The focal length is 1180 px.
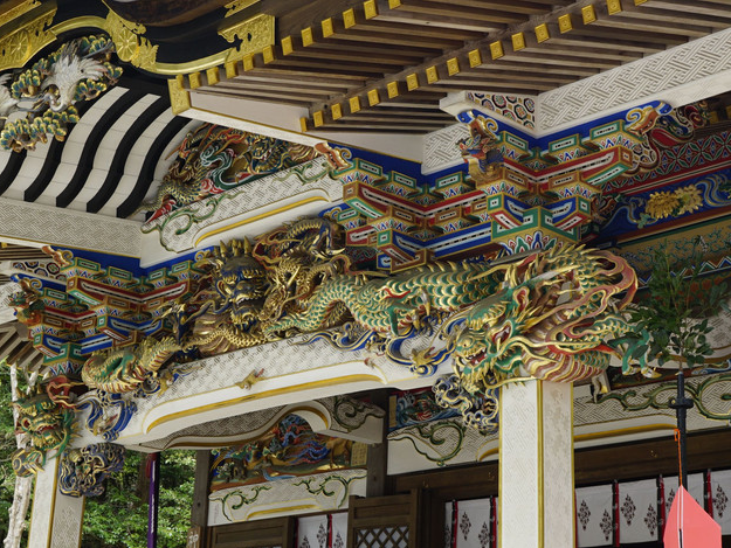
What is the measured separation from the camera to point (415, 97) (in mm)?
4993

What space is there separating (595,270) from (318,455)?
373cm

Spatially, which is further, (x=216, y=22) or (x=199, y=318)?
(x=199, y=318)

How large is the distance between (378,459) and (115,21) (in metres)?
3.57

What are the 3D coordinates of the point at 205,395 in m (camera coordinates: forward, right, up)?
(6.51, -0.88, -0.67)

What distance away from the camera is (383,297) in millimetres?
5384

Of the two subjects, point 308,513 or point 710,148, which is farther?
point 308,513

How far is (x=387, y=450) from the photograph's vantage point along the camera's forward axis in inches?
297

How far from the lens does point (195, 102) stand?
15.5 ft

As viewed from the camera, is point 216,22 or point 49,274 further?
point 49,274

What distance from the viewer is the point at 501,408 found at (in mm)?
4885

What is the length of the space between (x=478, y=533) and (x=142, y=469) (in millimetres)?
11406

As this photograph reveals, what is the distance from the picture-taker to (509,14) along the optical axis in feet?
13.7

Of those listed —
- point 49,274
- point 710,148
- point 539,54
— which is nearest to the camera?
point 539,54

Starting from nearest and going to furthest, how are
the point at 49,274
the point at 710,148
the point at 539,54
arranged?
the point at 539,54 < the point at 710,148 < the point at 49,274

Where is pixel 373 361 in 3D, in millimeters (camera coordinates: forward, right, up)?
(5555, 38, -411)

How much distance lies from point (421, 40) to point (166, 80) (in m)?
1.84

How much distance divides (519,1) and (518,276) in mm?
1231

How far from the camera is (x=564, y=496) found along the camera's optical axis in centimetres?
472

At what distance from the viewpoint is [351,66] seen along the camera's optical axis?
465cm

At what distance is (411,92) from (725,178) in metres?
1.69

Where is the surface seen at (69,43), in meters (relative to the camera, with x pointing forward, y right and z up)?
(5.45, -1.38, 1.07)

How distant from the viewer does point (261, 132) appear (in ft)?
16.3
